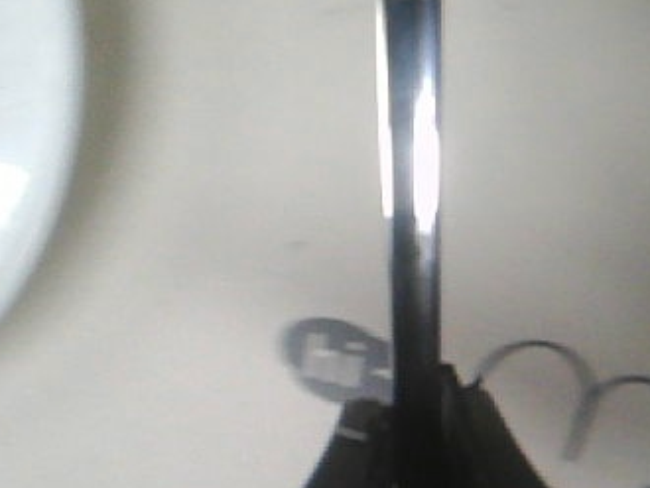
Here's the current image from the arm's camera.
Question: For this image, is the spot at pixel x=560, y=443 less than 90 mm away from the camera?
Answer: no

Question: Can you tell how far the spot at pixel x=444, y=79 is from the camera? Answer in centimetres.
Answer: 20

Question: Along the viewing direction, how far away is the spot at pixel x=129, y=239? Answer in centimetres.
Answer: 22

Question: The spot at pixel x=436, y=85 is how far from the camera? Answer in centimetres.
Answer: 9

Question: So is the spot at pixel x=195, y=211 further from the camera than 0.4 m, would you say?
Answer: no

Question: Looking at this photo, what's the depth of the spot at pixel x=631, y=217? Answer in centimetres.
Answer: 20

